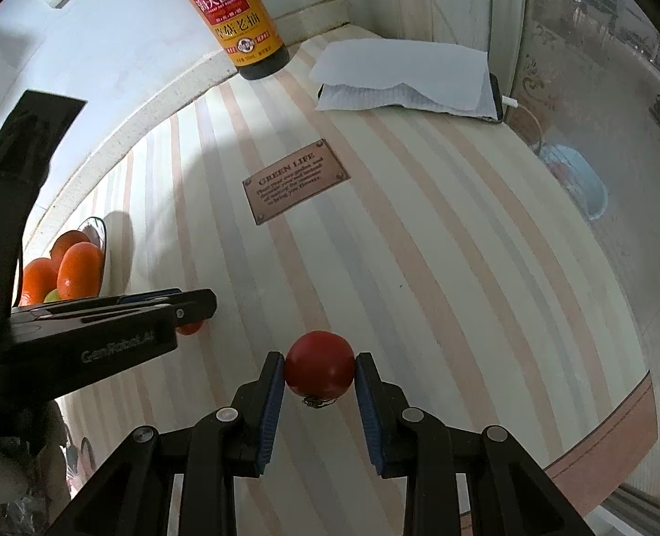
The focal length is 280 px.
[request] What depth would a depth sensor at the camera report for pixel (433, 467)?
[reply] 5.2 cm
[request] What depth would a depth sensor at the camera report for pixel (433, 78)?
[reply] 18.3 cm
[request] What depth would a depth sensor at the camera report for the red tomato at (319, 364)?
[reply] 10.7 cm
[request] What depth would a depth sensor at the camera report for pixel (207, 186)?
[reply] 22.8 cm
